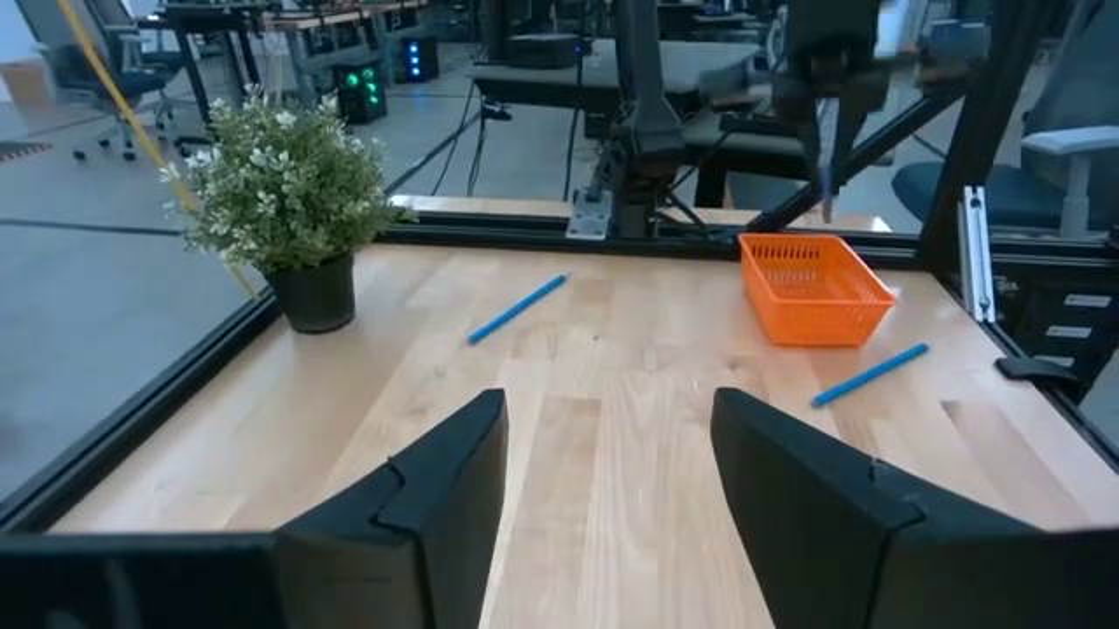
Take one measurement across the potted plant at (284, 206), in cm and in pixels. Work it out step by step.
Actual size ≈ 15.3 cm
Edge pixels: (255, 266), (335, 107)
Size in the image = √((335 − 255)² + (266 − 107)²) = 178 px
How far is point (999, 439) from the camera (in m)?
0.433
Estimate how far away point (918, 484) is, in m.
0.067
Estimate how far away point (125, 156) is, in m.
4.009
